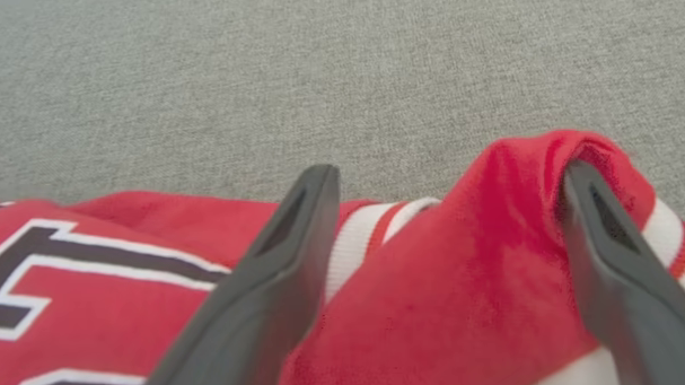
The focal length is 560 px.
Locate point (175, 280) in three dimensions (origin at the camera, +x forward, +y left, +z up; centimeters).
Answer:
(12.2, 3.3, -1.7)

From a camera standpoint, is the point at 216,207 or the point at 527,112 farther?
the point at 527,112

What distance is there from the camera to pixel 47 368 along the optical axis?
12.0cm

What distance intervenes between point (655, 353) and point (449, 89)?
14.0 centimetres

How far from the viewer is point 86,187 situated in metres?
0.212

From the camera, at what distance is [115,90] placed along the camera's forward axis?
9.63 inches

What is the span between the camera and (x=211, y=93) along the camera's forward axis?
0.226 m

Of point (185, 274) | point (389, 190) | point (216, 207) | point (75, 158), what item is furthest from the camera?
point (75, 158)

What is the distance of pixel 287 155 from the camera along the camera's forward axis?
195 millimetres

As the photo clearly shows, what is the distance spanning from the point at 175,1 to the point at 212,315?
238mm

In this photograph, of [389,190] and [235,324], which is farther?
[389,190]

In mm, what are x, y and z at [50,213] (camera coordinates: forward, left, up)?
(143, 66, -4)

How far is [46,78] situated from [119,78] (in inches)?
1.48

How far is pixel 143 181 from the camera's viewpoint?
0.206m

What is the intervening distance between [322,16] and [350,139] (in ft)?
0.254

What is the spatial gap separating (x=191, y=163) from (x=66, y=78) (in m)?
0.094

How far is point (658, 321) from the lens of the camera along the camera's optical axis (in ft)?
0.220

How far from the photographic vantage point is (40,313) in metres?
0.124

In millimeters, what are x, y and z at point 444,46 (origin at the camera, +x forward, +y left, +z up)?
(206, -38, 56)

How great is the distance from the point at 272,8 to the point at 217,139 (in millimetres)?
80

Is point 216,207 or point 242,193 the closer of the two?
point 216,207

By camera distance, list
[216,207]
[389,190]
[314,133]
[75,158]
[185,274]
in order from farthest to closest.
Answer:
[75,158], [314,133], [389,190], [216,207], [185,274]

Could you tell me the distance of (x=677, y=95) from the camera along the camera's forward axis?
0.161 meters
